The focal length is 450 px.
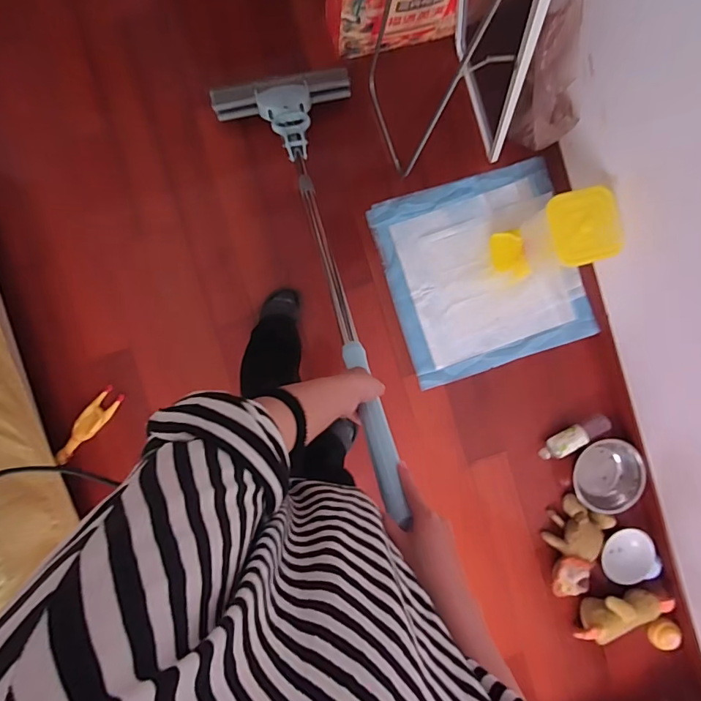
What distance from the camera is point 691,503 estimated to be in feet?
4.354

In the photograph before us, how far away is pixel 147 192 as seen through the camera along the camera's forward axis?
132.9 centimetres

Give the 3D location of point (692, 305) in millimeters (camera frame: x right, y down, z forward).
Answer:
(860, -113, 1128)

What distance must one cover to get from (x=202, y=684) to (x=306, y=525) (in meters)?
0.218

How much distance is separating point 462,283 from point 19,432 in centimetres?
125.0

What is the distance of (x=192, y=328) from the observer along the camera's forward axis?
1321 millimetres

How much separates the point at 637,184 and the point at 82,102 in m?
1.560

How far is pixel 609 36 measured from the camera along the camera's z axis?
1008 mm

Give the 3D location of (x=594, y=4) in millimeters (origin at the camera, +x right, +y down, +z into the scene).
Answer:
(546, -773, 1003)

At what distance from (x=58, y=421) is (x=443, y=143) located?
1.379 m

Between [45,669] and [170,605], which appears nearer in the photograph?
[45,669]

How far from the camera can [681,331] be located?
46.92 inches

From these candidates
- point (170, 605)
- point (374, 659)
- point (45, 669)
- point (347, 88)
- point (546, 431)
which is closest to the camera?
point (45, 669)

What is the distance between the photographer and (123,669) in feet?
0.424

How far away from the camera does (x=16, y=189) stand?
1305mm

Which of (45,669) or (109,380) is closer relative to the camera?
(45,669)

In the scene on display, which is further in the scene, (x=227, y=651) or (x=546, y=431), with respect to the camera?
(x=546, y=431)

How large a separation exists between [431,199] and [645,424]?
99.3 cm

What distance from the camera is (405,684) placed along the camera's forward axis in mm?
230

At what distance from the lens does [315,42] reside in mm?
1421

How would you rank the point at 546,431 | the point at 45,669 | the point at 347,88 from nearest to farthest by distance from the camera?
the point at 45,669 → the point at 347,88 → the point at 546,431

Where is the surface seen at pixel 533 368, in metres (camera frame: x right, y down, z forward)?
(0.565, 0.056, 1.390)

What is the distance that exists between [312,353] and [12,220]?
93.9 cm
